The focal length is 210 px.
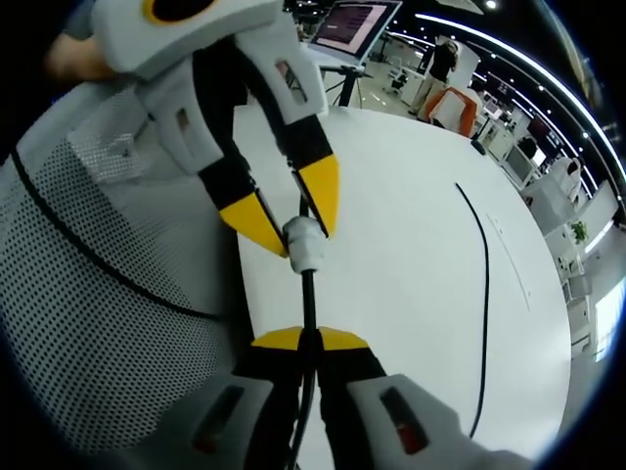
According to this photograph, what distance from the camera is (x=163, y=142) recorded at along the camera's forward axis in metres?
0.069

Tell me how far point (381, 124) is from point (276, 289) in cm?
53.2

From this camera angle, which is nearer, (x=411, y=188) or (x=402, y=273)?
(x=402, y=273)

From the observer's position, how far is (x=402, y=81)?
128.05 inches

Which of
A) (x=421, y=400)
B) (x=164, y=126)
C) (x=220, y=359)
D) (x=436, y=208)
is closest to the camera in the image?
(x=421, y=400)

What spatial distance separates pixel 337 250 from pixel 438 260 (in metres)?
0.167

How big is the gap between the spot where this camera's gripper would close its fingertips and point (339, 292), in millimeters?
104

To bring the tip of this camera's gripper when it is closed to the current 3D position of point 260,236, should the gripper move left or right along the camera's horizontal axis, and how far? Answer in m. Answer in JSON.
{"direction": "left", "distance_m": 0.032}

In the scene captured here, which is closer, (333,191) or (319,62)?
(333,191)

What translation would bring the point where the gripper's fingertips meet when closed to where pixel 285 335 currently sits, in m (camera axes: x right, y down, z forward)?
(-0.018, -0.014, -0.032)

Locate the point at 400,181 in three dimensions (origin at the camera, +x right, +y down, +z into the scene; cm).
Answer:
(16.7, -10.9, 36.5)

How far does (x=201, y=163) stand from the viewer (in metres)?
0.080

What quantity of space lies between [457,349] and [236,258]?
1.060 feet

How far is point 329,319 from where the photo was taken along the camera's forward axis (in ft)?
0.679

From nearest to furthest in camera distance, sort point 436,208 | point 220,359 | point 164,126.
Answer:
point 164,126 < point 220,359 < point 436,208

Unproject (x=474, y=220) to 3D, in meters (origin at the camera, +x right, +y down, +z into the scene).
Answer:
(0.364, -0.039, 0.363)

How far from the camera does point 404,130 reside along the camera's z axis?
0.523 meters

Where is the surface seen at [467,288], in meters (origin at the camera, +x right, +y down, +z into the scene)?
(0.249, 0.082, 0.262)

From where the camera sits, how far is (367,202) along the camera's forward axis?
0.313 metres

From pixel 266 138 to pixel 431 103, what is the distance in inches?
119.96

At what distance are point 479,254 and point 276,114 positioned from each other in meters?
0.423

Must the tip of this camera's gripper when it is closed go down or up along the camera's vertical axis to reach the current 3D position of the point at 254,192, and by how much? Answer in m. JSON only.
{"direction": "up", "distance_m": 0.084}

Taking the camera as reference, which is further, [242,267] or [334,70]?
[334,70]

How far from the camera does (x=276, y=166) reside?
0.319 m

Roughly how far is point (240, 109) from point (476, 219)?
2.060ft

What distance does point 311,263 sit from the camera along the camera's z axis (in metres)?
0.101

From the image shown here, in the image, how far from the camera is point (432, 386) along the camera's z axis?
0.575 feet
